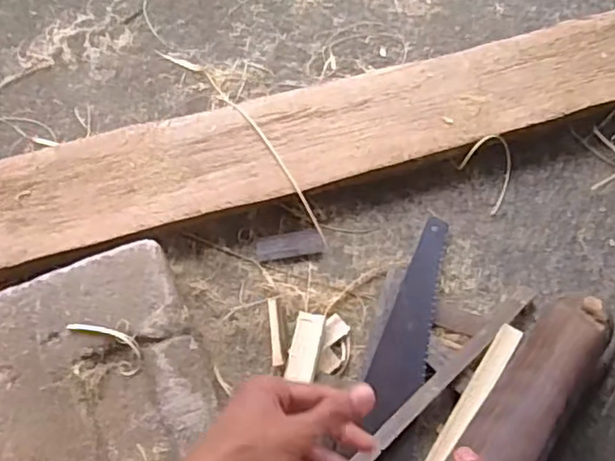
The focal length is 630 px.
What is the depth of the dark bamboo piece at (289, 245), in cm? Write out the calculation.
Opposite edges: (254, 254), (324, 239)
Physical size ≈ 8.4 cm
Apparent size = √((324 - 254)² + (254 - 239)²) = 72 px
Distance = focal length × physical size / apparent size = 630 × 8.4 / 72 = 73.5 cm
